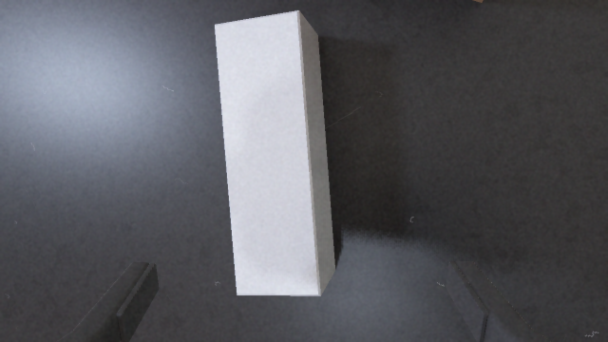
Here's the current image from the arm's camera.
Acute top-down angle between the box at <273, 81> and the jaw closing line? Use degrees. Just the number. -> 86
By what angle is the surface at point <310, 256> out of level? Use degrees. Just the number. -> 1
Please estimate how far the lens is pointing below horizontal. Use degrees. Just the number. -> 76
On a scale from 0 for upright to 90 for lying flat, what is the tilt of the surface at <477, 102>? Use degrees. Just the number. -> 90
